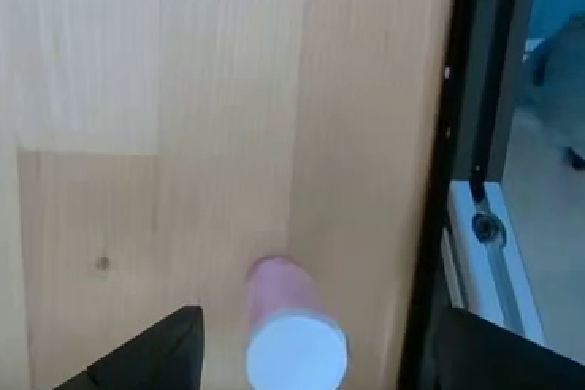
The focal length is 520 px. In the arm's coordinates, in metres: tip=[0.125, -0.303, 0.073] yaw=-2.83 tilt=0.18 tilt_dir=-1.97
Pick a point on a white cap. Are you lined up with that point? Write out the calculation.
White cap: pixel (298, 355)
Where the gripper would land: (293, 288)
Gap right in the image ≈ 0.000 m
Gap up in the image ≈ -0.015 m
Image right, in the arm's axes = (cos(yaw), sin(yaw)) = (cos(-2.83), sin(-2.83)) = (-0.952, -0.307)
Image up, in the arm's axes = (-sin(yaw), cos(yaw)) = (0.307, -0.952)
Move = gap right × image right + gap up × image up = 0.000 × (-0.952, -0.307) + (-0.015) × (0.307, -0.952) = (-0.005, 0.014) m
Target = tip + move = (0.125, -0.303) + (-0.005, 0.014) = (0.120, -0.289) m
Length of the move = √((-0.005)² + 0.014²) = 0.015 m
Lined up (within 0.02 m)? 0.015 < 0.02, so yes
